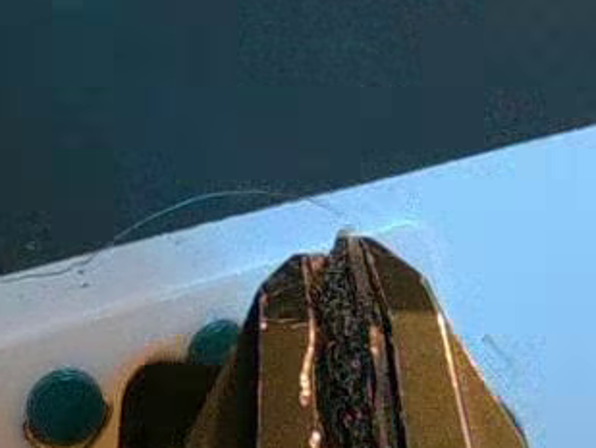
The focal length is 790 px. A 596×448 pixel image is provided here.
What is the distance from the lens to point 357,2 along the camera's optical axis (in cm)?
21.3

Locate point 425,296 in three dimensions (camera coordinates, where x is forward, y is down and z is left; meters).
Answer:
(0.087, 0.008, -0.014)

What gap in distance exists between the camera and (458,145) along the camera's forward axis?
229mm

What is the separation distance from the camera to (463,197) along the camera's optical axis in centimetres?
23.2

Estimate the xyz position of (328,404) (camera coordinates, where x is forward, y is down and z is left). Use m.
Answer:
(0.077, 0.017, -0.003)

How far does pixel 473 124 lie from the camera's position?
0.758ft

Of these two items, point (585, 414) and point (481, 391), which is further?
point (585, 414)

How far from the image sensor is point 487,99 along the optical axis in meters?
0.233

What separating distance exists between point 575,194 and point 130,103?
0.468ft

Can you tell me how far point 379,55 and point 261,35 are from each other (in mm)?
35

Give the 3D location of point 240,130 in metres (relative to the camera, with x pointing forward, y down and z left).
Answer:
(0.201, -0.024, 0.015)

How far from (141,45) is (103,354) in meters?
0.075

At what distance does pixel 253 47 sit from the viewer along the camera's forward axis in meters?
0.201

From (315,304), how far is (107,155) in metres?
0.111

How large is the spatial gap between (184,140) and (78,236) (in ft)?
0.116

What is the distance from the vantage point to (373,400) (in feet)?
0.246

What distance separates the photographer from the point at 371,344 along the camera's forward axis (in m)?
0.081

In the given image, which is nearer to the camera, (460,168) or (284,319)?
(284,319)

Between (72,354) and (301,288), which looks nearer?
(301,288)

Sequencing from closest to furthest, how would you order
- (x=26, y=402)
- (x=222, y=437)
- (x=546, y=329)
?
(x=222, y=437)
(x=26, y=402)
(x=546, y=329)

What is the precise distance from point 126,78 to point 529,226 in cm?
13.0

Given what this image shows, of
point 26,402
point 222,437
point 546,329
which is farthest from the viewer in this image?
point 546,329

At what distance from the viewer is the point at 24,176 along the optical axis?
178 mm
